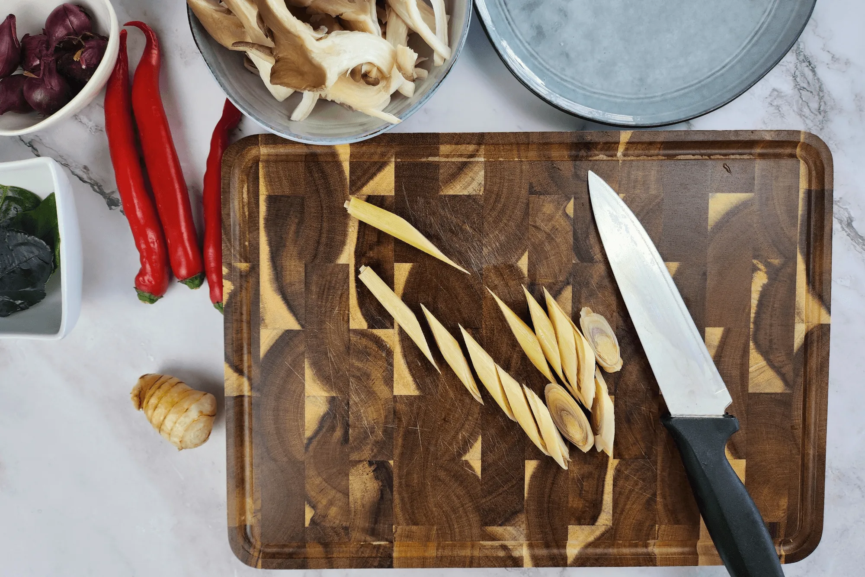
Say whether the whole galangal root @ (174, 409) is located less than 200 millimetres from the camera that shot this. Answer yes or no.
No

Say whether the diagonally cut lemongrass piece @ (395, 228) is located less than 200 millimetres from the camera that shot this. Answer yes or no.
No

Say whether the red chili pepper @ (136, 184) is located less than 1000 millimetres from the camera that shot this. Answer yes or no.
Yes

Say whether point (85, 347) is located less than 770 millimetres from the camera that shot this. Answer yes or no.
Yes

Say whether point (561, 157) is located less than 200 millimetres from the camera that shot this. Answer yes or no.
No

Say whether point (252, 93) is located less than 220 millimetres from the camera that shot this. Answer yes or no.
No

